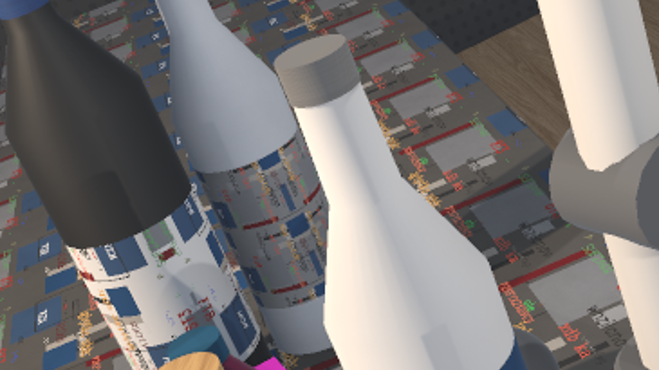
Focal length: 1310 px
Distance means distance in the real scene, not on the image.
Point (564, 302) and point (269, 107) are 23.4 cm apart.
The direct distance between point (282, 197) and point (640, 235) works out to 30.9 cm.
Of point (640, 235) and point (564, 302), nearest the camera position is point (640, 235).
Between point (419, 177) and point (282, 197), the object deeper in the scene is point (419, 177).
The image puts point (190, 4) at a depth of 85.7 cm.
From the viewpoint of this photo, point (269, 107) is 87.4 cm away.
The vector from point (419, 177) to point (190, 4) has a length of 34.0 cm.
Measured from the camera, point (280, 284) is 91.2 cm away.
